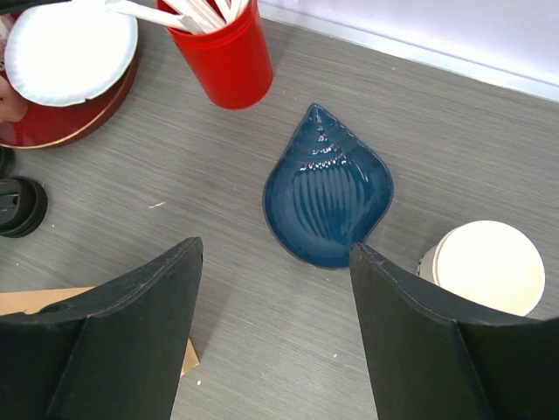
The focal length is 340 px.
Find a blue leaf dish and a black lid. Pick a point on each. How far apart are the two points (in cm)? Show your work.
Blue leaf dish: pixel (328, 190), depth ≈ 44.1 cm
Black lid: pixel (22, 194), depth ≈ 47.0 cm
Gap in the image plane ≈ 42.1 cm
Depth gap = 47.0 - 44.1 = 2.9 cm
Distance = √(gap in the image plane² + depth gap²) = √(42.1² + 2.9²) = 42.2 cm
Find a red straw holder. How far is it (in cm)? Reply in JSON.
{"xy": [228, 59], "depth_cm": 39.2}
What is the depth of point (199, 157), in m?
0.490
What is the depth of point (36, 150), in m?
0.523
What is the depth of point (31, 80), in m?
0.501
